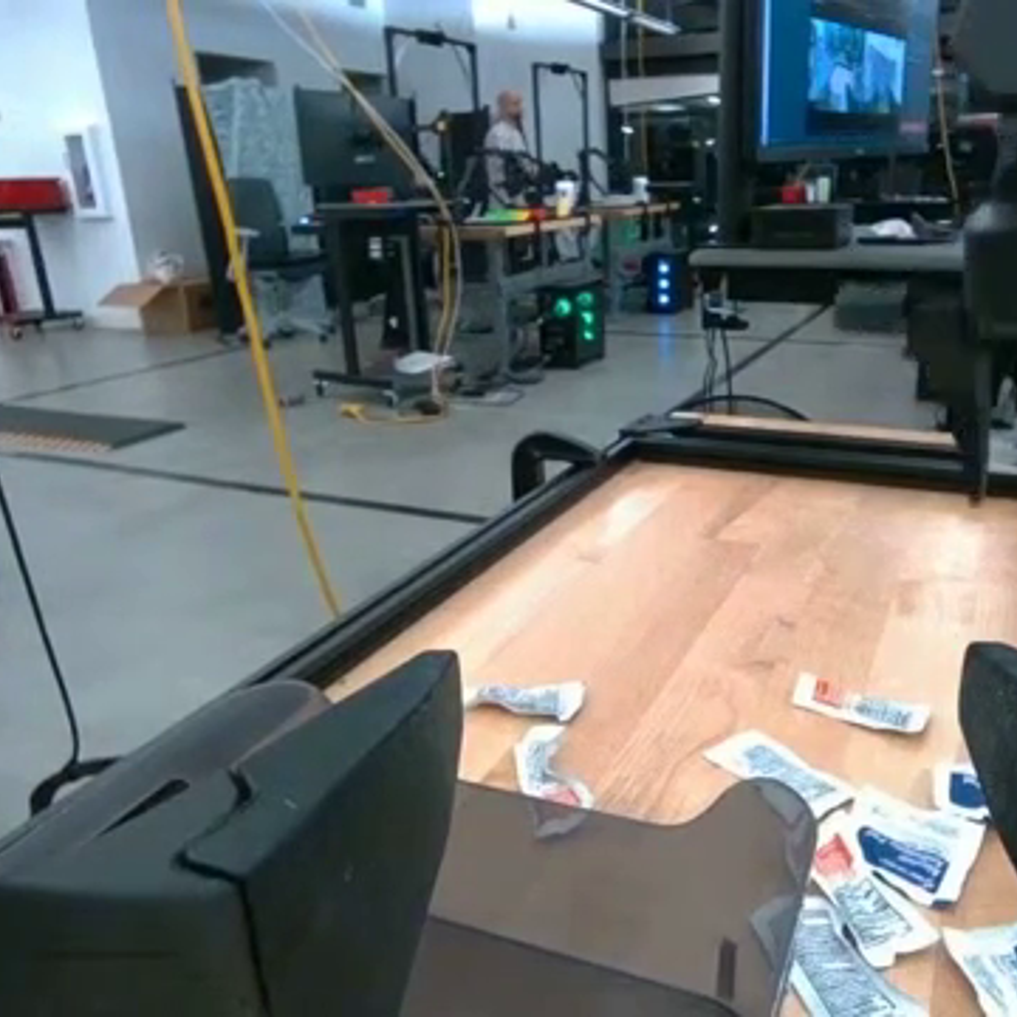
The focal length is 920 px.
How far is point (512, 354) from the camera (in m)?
4.908
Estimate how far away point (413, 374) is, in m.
4.388
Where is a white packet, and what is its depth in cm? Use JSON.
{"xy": [747, 752], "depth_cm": 40.1}
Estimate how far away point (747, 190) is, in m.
1.165
